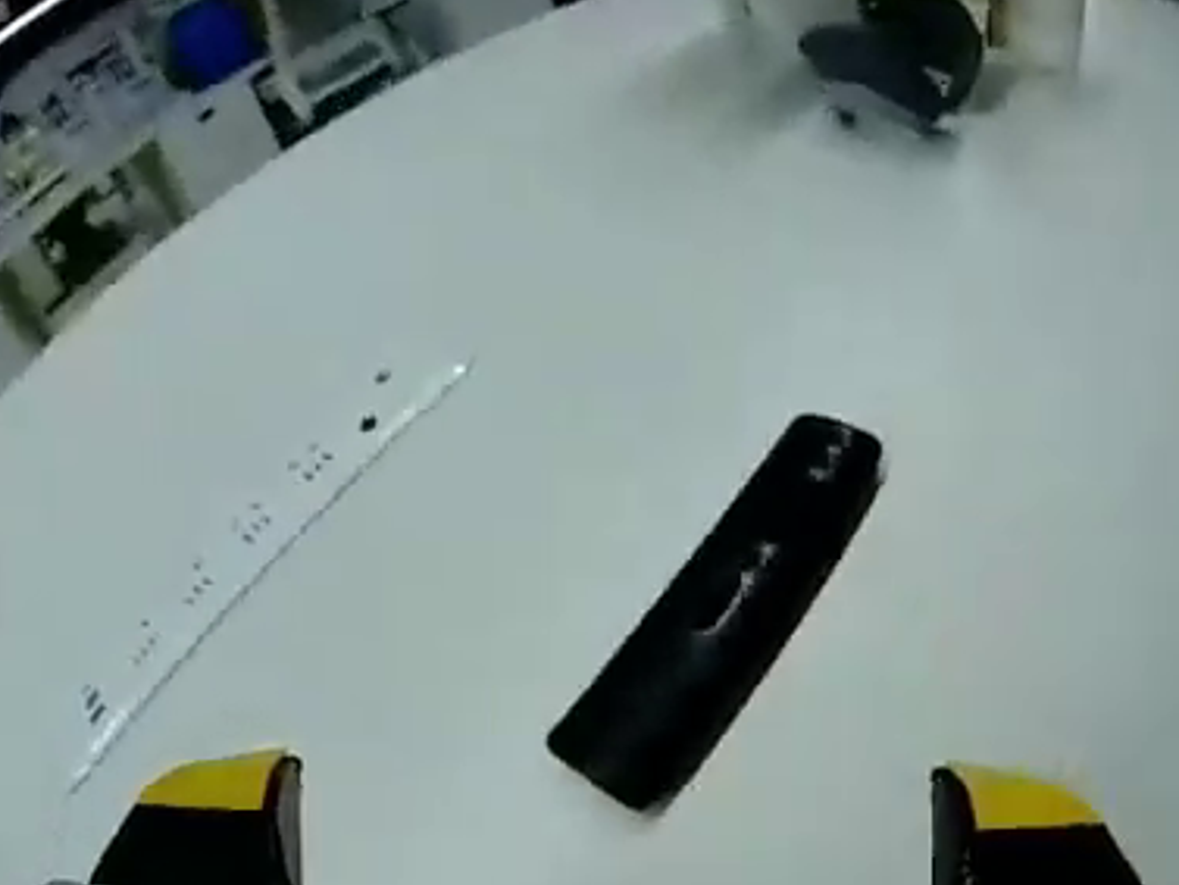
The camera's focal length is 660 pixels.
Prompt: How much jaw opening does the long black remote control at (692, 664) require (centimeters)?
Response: Just about 4 centimetres.

